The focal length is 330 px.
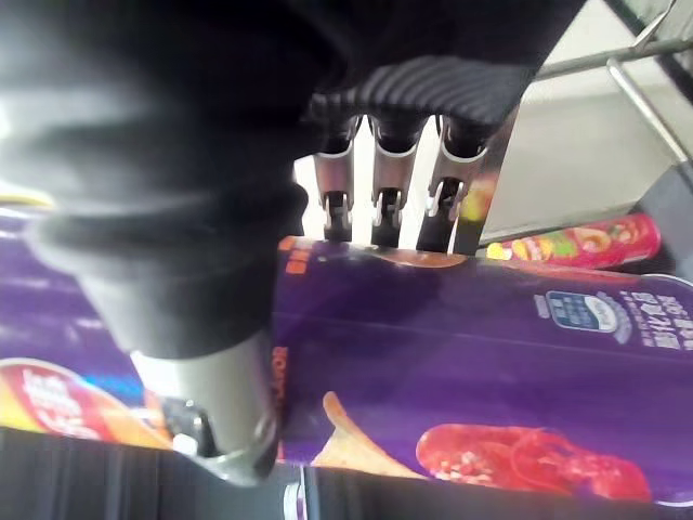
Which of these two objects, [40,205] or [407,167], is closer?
[40,205]

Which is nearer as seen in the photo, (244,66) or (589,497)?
(244,66)

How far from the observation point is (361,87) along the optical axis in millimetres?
64

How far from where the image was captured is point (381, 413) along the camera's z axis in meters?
0.084

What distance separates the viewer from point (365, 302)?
0.091 meters

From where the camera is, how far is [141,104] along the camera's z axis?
3.8 cm

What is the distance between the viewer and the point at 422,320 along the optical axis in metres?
0.088

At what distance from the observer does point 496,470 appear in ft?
0.279

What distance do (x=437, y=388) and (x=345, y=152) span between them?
0.083 meters

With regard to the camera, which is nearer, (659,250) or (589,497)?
(589,497)

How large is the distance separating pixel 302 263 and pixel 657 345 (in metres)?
0.099

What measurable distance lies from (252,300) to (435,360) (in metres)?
0.050

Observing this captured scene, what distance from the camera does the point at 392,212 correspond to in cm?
14.3

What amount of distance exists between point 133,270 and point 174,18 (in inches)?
1.28

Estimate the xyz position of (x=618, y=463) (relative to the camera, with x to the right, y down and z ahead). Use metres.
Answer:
(0.070, 0.048, 0.081)

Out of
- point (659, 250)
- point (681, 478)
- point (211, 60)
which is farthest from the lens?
point (659, 250)

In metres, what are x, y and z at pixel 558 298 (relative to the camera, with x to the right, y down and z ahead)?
(0.064, 0.008, 0.096)

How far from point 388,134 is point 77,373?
0.112m

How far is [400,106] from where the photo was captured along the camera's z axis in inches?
2.75

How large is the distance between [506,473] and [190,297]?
89 mm

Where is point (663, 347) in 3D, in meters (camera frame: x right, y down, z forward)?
(0.086, 0.020, 0.085)

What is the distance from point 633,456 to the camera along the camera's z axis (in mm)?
80

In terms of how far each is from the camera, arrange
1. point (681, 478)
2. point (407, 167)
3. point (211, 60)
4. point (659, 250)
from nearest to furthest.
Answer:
1. point (211, 60)
2. point (681, 478)
3. point (407, 167)
4. point (659, 250)
